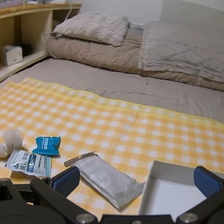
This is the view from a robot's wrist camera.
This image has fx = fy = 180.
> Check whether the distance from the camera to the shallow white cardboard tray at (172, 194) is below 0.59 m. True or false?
True
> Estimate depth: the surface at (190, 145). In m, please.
0.411 m.
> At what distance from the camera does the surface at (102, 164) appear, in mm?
Depth: 340 mm.
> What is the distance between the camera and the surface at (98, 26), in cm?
I'd estimate 83.6 cm.
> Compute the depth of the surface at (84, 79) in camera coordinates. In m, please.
About 0.719 m from the camera.
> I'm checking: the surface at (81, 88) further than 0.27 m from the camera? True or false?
True
